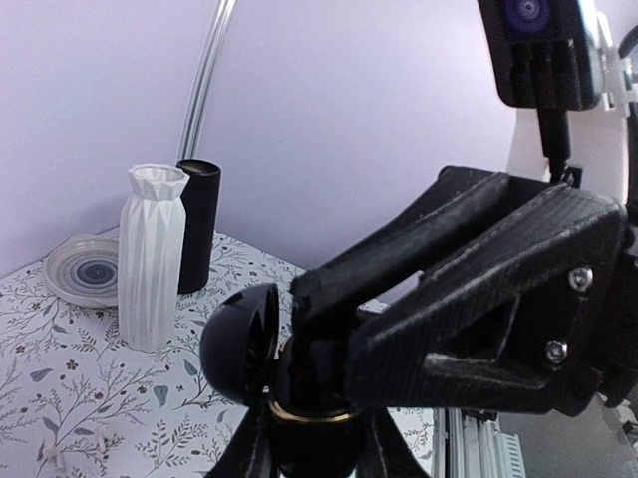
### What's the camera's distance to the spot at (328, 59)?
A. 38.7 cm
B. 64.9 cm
B. 64.9 cm

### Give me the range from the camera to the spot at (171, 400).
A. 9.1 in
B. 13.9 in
B. 13.9 in

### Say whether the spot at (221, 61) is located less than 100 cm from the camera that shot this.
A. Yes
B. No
A. Yes

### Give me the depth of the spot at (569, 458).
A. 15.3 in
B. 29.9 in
A. 15.3 in

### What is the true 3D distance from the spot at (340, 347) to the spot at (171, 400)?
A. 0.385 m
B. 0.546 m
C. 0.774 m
A. 0.385 m

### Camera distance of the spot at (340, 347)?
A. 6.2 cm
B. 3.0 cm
A. 6.2 cm

